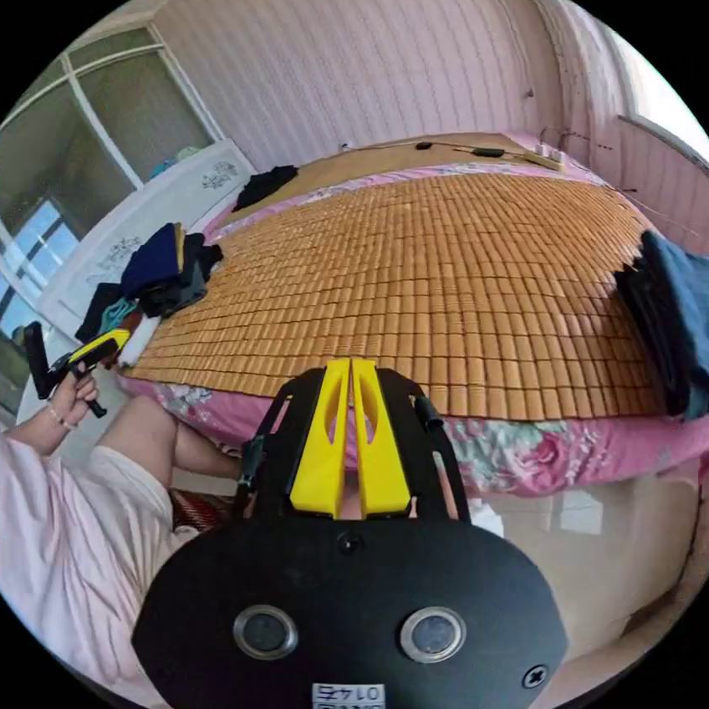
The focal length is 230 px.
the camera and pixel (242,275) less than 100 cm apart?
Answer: Yes
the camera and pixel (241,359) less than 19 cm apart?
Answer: No
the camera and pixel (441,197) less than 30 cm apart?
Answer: No
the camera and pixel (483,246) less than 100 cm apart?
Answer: Yes
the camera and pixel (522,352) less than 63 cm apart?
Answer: Yes
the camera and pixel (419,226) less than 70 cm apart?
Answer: Yes
